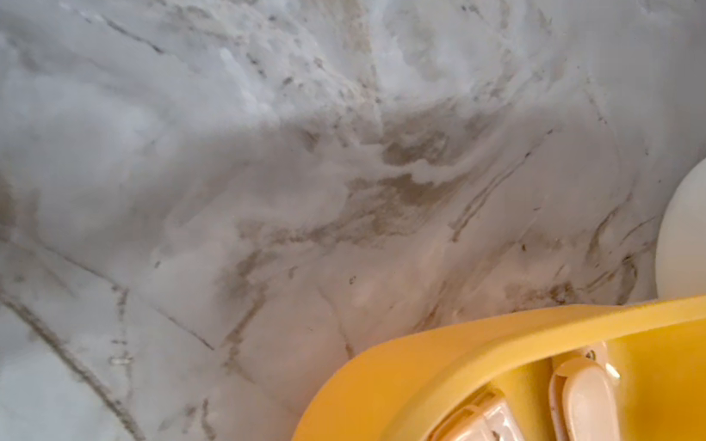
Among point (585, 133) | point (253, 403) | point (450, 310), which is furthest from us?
point (585, 133)

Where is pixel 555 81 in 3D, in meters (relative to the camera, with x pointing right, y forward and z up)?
(0.069, 0.200, 0.042)

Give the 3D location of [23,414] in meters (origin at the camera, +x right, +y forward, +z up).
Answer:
(-0.075, 0.134, -0.043)

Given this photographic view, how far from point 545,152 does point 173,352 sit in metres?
0.13

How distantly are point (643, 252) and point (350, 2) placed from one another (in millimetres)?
142

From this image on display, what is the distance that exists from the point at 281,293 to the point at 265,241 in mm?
14

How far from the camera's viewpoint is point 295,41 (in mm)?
161

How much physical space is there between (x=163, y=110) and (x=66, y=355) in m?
0.06

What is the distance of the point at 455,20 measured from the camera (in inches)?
7.18

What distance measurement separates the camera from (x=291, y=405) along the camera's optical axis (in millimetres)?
160

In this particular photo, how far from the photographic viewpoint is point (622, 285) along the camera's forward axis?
21.7cm

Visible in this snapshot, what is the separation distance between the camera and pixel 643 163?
219 mm

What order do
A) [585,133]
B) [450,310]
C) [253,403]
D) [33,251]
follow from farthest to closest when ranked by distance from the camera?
[585,133], [450,310], [253,403], [33,251]

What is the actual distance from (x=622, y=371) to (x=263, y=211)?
13.9cm

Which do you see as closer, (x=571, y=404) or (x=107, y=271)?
(x=107, y=271)

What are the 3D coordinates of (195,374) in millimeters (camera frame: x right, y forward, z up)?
(-40, 150, -38)

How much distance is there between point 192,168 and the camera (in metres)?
0.15

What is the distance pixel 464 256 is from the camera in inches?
7.28

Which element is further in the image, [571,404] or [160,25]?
[571,404]

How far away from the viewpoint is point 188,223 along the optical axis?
150mm

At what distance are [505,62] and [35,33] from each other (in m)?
0.13

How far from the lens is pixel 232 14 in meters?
0.15

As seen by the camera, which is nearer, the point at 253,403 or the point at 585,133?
the point at 253,403
